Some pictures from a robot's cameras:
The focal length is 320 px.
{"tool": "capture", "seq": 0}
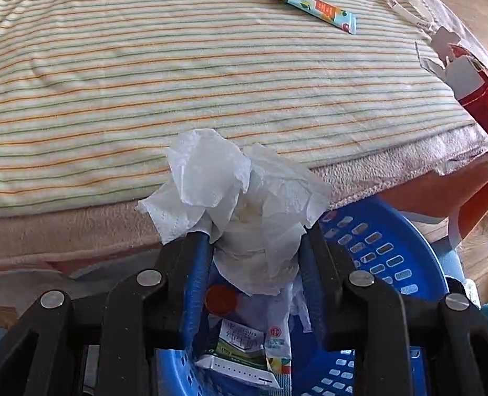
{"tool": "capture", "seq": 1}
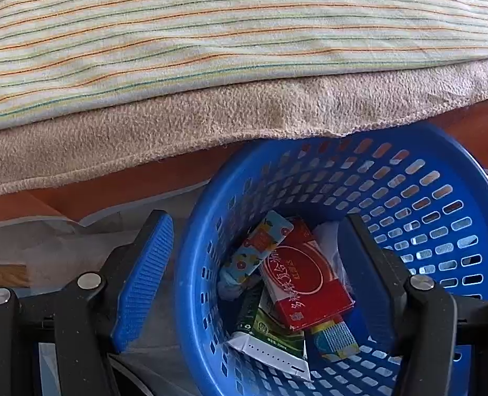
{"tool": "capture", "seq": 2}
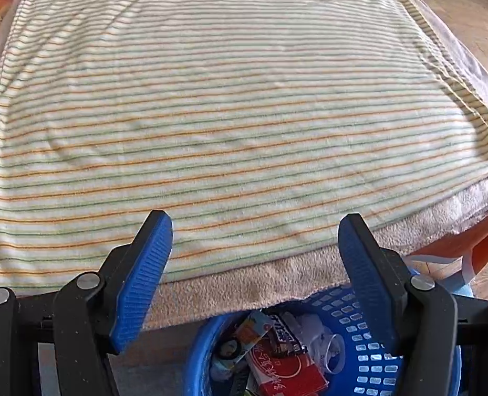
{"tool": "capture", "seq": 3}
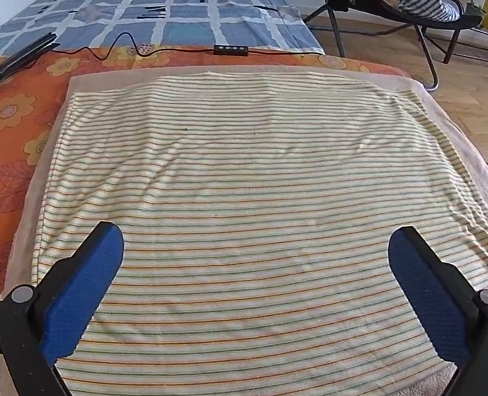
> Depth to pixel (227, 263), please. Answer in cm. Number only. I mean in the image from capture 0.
11.1
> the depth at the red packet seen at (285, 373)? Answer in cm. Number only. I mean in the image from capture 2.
38.0
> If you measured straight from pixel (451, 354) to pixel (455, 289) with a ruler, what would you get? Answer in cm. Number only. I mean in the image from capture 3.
1.9
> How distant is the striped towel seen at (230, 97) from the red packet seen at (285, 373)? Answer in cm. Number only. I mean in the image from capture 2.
34.5
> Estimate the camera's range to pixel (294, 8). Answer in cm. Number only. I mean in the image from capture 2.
33.0
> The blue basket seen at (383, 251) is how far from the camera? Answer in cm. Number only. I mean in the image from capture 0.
31.2
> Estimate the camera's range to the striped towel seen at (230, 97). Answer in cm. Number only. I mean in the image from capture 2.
25.6
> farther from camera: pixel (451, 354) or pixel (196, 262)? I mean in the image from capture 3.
pixel (196, 262)
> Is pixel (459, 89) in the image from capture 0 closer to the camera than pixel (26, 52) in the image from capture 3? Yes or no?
Yes.
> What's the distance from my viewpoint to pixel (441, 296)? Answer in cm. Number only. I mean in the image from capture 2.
7.2
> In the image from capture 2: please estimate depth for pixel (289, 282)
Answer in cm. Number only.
20.6
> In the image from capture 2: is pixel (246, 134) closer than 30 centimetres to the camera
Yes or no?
Yes.
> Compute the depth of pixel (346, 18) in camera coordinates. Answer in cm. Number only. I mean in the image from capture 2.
34.4
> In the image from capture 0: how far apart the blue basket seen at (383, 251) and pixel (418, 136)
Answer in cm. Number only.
12.8
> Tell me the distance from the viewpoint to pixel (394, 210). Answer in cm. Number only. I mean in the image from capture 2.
23.4
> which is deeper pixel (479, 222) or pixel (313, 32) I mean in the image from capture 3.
pixel (313, 32)
